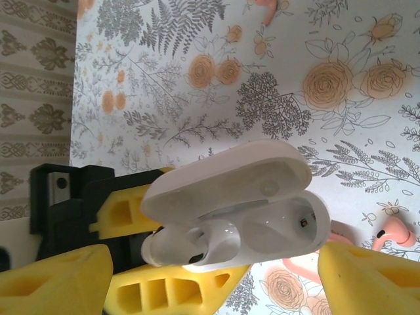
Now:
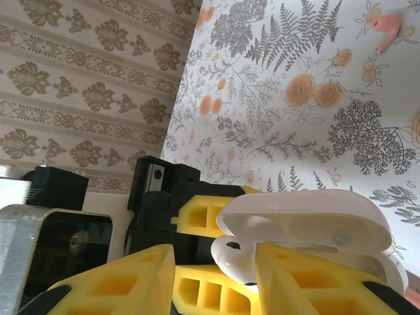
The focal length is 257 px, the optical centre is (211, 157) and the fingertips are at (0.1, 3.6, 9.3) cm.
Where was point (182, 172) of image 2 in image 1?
[92, 175]
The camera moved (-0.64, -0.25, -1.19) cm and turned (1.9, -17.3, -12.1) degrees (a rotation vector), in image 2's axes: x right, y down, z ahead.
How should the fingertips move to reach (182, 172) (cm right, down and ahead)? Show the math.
Same point in image 1: (92, 175)
Lens distortion: small
With the camera's turn undone = (92, 175) rotated by (-1.9, 17.3, 12.1) degrees = (175, 166)
Parallax in x = 175 - 182 = -7 px, too small to triangulate
Estimated depth ≈ 16.8 cm
Right of the camera = (x - centre x) × depth / focal length = (182 - 211) × 16.8 / 257 = -1.9 cm
Down from the camera = (y - centre y) × depth / focal length = (172 - 157) × 16.8 / 257 = 1.0 cm
Offset = (right, down, depth) - fingertips = (-1.9, 1.0, 16.8) - (0.1, 3.6, 9.3) = (-2.0, -2.6, 7.5) cm
Would closing now pinch that exact spot? no
